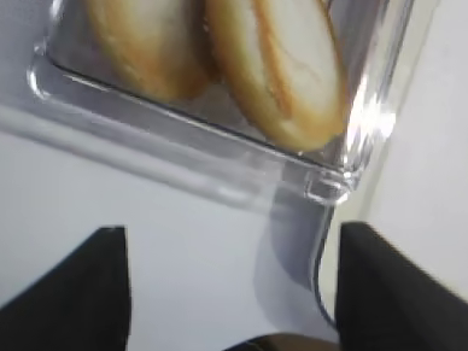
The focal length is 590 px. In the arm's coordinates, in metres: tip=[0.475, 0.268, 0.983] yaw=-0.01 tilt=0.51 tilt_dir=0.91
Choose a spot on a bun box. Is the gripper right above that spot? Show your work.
Bun box: pixel (347, 175)
Going straight down, the gripper lands at: (120, 224)
Offset right in the image ≈ 0.084 m
Offset up in the image ≈ 0.022 m
Image right, in the arm's axes = (cos(yaw), sin(yaw)) = (cos(-0.01), sin(-0.01)) = (1.000, -0.010)
Image up, in the arm's axes = (-sin(yaw), cos(yaw)) = (0.010, 1.000)
Move = offset right × image right + offset up × image up = 0.084 × (1.000, -0.010) + 0.022 × (0.010, 1.000) = (0.084, 0.021) m
New position = tip + move = (0.475, 0.268) + (0.084, 0.021) = (0.559, 0.289) m
Length of the move = √(0.084² + 0.021²) = 0.087 m
Lined up (within 0.02 m)? 0.087 ≥ 0.02, so no
